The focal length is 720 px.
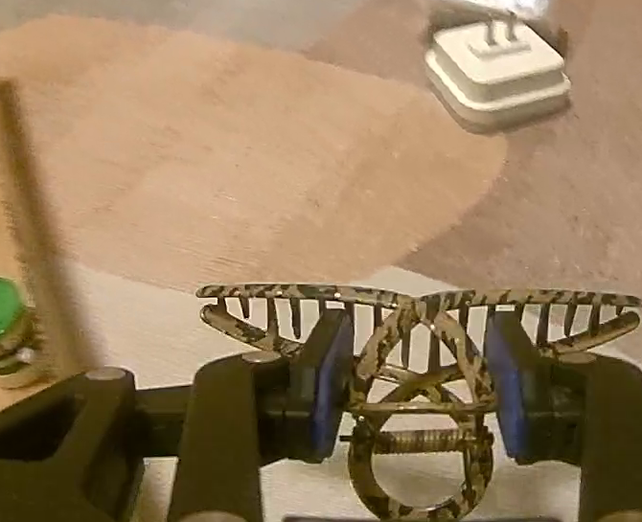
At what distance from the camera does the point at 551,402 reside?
0.102 meters

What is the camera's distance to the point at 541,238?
293 mm

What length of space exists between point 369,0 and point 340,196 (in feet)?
0.644

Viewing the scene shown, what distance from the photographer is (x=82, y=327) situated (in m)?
0.280

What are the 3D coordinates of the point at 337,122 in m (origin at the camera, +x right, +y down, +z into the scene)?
(0.008, -0.071, 0.361)

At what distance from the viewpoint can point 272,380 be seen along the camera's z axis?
108mm

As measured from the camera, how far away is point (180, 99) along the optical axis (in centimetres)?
38.7

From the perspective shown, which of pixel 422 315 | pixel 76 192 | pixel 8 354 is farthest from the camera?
pixel 76 192

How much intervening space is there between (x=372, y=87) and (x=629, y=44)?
0.165 meters

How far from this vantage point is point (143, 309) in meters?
0.285

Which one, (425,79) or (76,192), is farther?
(425,79)

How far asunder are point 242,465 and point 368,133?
0.945 feet

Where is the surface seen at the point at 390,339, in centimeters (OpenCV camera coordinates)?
(1.3, 1.5, 13.7)

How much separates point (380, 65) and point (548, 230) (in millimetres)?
154

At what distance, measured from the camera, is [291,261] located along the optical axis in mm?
296

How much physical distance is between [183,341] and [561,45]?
28.2 cm

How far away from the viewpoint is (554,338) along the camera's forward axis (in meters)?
0.157

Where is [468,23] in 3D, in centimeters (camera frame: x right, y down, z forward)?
(8.4, -13.7, 39.1)

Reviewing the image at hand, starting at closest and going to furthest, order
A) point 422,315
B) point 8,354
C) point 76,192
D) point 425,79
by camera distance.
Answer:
point 422,315, point 8,354, point 76,192, point 425,79

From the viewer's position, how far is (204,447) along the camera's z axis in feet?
0.270

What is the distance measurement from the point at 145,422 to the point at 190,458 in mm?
22

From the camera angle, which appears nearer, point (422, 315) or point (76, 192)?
point (422, 315)

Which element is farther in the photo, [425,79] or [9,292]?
[425,79]
